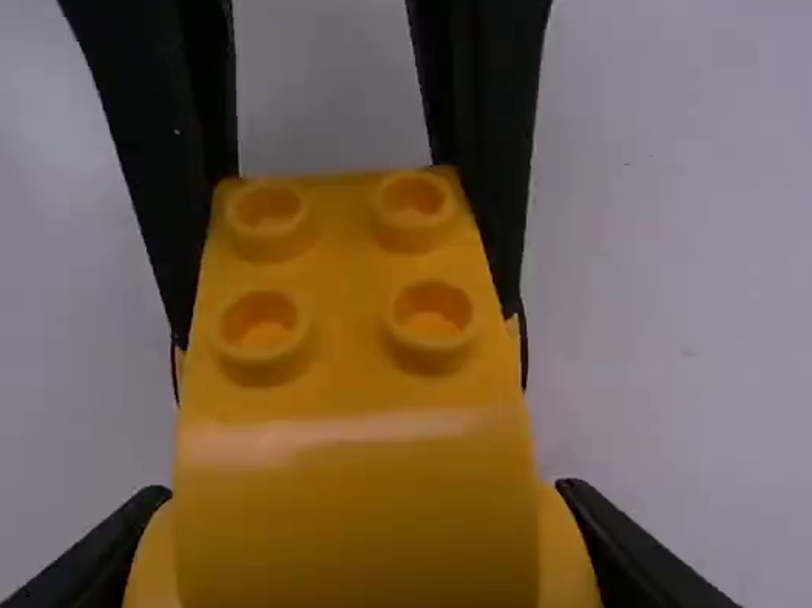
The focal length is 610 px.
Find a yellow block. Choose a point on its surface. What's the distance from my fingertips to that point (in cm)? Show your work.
Where the fingertips would meet: at (372, 517), depth ≈ 9.5 cm
Yellow block: at (357, 511), depth ≈ 6.1 cm
Ahead = object depth − fingertip depth = 6.1 − 9.5 = -3.4 cm
Right of the fingertips ≈ -0.2 cm
Down from the fingertips ≈ -1.3 cm
Total distance = √(ahead² + right² + down²) = √((-3.4)² + (-0.2)² + (-1.3)²) = 3.6 cm
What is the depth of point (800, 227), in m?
0.158
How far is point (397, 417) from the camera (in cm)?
6.5
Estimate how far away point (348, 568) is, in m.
0.062
